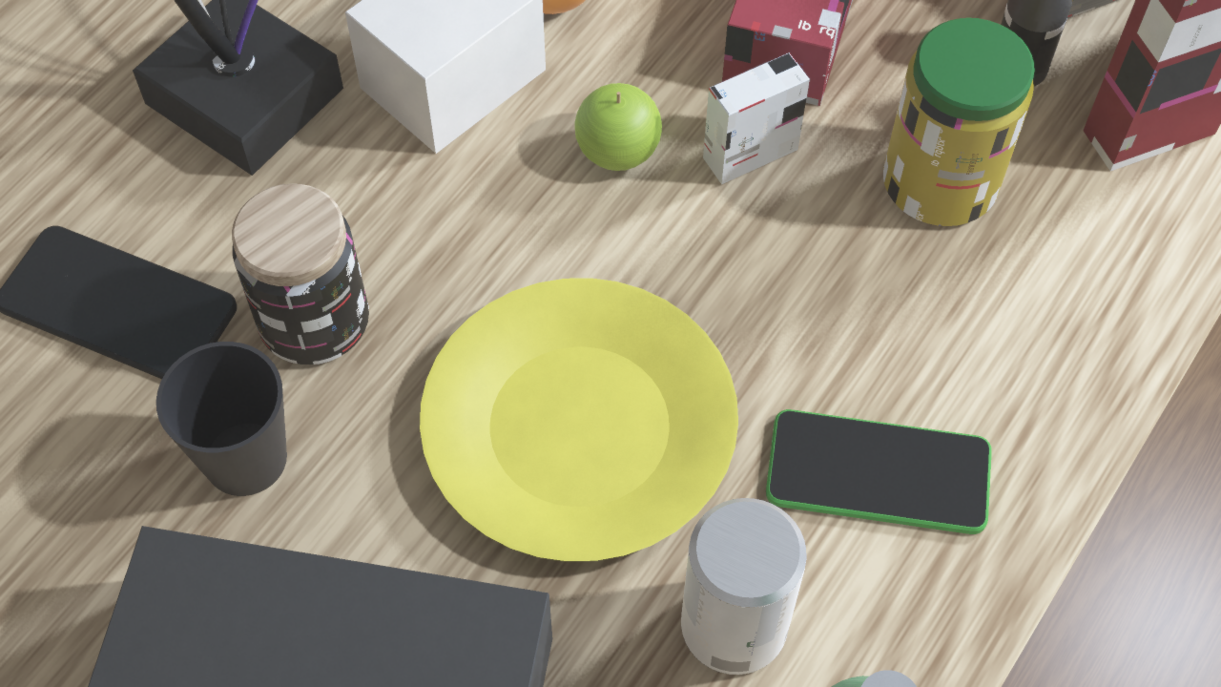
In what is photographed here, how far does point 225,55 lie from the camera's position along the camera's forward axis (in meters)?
1.210

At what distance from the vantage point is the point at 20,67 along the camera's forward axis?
1.278 metres

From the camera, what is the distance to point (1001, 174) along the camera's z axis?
3.842ft

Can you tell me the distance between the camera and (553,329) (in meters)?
1.156

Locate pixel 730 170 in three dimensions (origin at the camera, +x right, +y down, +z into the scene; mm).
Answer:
(85, -123, 1216)

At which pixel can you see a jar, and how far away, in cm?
(958, 121), 110.6 cm

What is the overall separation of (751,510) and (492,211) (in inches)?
13.83

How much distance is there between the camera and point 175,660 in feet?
3.174

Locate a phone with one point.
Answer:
(113,301)

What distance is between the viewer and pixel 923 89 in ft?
3.632

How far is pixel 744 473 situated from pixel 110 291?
45.1cm

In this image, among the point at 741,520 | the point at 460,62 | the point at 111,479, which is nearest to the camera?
the point at 741,520

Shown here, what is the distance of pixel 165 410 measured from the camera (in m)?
1.045

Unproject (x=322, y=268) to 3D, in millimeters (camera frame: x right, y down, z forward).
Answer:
(-179, -47, 1063)

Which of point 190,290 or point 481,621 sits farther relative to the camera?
point 190,290

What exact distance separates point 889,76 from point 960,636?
43.9 cm

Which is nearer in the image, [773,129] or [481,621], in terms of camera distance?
[481,621]

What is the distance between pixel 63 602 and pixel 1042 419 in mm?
642

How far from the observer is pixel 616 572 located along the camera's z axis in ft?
3.540
